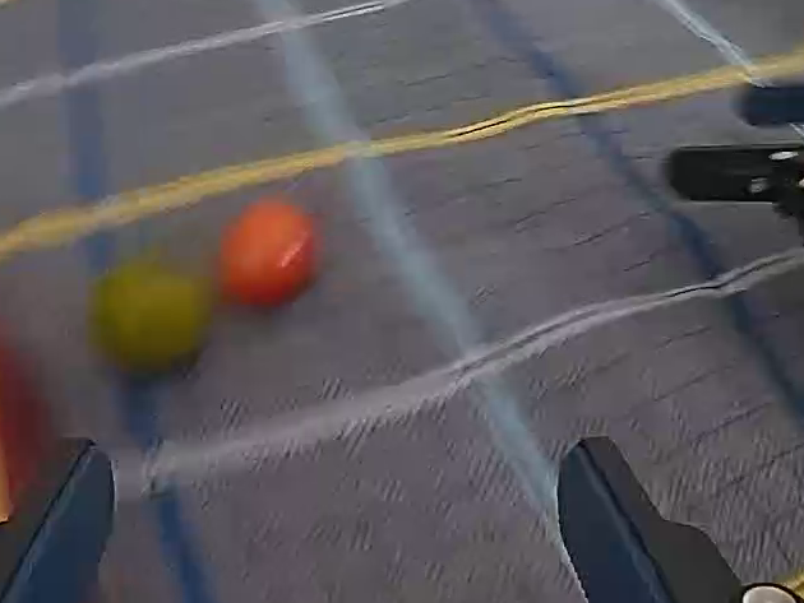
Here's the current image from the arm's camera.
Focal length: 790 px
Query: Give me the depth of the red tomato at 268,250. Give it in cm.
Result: roughly 25.4 centimetres
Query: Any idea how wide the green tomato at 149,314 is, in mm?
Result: roughly 38 millimetres
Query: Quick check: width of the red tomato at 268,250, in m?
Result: roughly 0.033 metres
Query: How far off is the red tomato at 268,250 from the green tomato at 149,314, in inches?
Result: roughly 1.7 inches
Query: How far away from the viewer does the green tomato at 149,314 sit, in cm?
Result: roughly 23.5 centimetres
